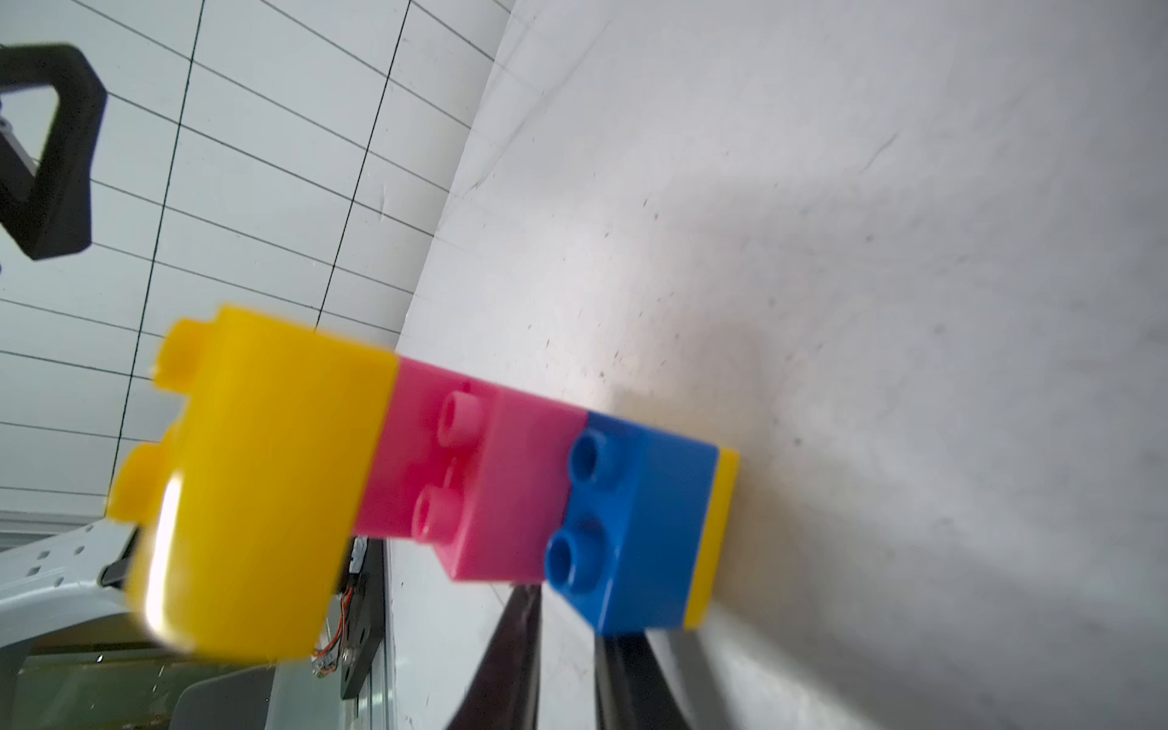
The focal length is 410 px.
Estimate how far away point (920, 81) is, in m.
0.074
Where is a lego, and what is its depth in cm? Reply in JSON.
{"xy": [630, 561], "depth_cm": 6.8}
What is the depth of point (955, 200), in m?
0.066
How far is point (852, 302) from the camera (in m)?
0.075
